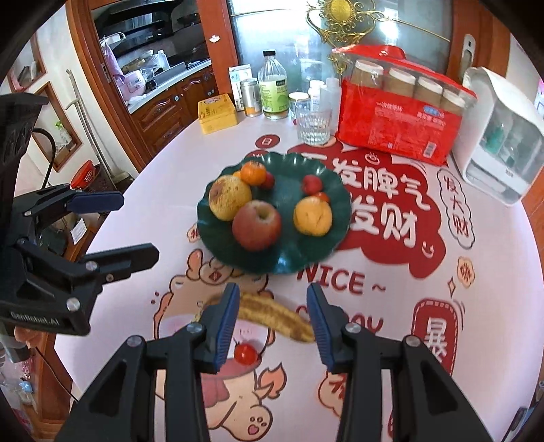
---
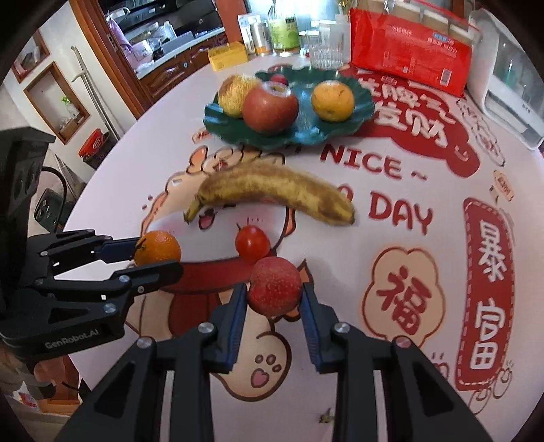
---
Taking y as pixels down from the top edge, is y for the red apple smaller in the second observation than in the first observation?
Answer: yes
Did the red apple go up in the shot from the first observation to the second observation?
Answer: yes
